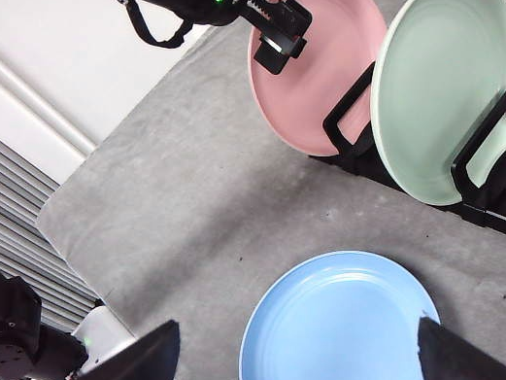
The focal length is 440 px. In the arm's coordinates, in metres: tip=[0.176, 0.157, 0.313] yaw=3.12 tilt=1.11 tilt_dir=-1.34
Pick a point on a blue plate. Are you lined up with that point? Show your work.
Blue plate: pixel (338, 352)
Spot straight below the gripper: below the image
Offset right in the image ≈ -0.093 m
Offset up in the image ≈ 0.120 m
Image right, in the arm's axes = (cos(yaw), sin(yaw)) = (cos(3.12), sin(3.12)) = (-1.000, 0.022)
Image up, in the arm's axes = (-sin(yaw), cos(yaw)) = (-0.022, -1.000)
Move = offset right × image right + offset up × image up = -0.093 × (-1.000, 0.022) + 0.120 × (-0.022, -1.000) = (0.090, -0.122) m
New position = tip + move = (0.176, 0.157) + (0.090, -0.122) = (0.266, 0.035) m
Length of the move = √(0.090² + (-0.122)²) = 0.152 m
Lined up (within 0.02 m)? 0.152 ≥ 0.02, so no
